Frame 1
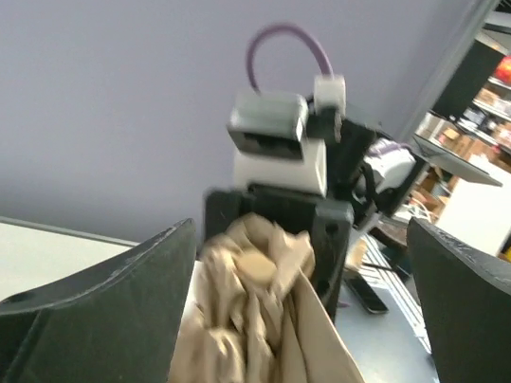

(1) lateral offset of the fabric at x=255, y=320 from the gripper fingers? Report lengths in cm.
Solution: Left 2 cm
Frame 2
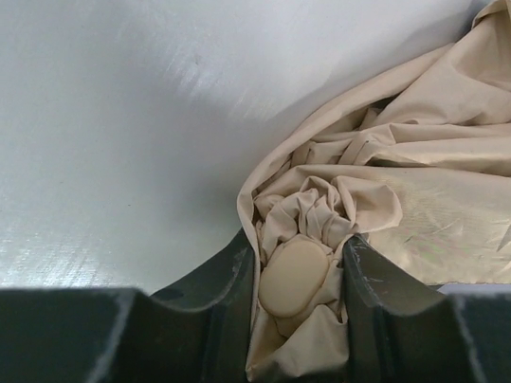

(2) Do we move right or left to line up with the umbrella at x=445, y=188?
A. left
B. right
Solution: B.
